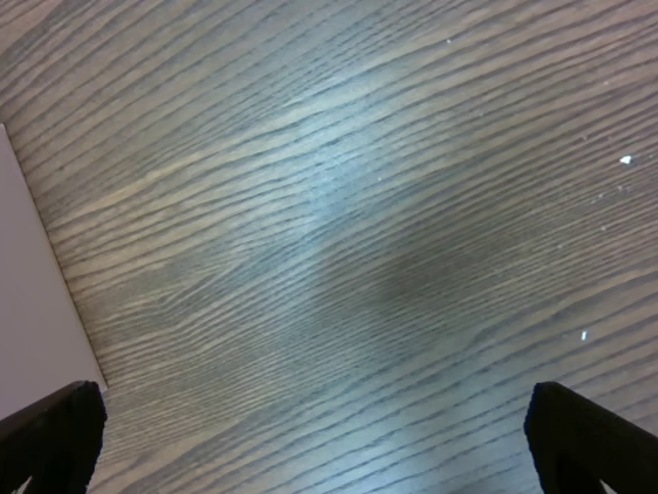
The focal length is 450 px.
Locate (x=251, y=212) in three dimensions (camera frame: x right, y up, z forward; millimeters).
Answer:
(-47, 21, 266)

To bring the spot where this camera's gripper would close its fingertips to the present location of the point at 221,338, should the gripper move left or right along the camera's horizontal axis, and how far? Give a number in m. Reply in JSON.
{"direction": "left", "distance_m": 0.063}

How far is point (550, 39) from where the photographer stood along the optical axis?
0.24 m

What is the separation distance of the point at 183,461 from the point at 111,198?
179 mm

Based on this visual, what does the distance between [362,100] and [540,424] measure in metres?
0.20

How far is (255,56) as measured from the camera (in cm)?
25.5

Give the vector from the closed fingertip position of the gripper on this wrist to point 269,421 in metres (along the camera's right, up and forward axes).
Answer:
(-0.034, -0.077, 0.187)

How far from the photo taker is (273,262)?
26.9 centimetres

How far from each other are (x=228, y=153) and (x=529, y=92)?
17.2cm

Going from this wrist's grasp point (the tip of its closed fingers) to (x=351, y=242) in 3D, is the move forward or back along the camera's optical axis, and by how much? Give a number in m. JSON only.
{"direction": "forward", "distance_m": 0.169}

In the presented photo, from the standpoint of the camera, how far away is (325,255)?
26.6 cm

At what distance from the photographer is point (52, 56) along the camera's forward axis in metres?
0.27

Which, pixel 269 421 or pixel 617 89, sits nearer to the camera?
pixel 617 89

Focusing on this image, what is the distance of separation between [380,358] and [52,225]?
0.739ft

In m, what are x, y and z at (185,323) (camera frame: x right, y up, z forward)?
(-0.091, -0.048, 0.279)

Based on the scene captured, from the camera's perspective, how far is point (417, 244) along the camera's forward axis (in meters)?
0.26

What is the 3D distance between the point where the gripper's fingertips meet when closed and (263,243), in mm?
181

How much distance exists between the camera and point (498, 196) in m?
0.25

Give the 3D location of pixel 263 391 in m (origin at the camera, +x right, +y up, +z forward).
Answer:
(-0.041, -0.091, 0.280)

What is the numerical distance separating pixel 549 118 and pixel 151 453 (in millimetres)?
320

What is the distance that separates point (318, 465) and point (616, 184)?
0.787 ft

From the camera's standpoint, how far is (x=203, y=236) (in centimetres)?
27.1

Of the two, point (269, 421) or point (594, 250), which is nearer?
point (594, 250)

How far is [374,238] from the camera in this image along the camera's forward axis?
262mm
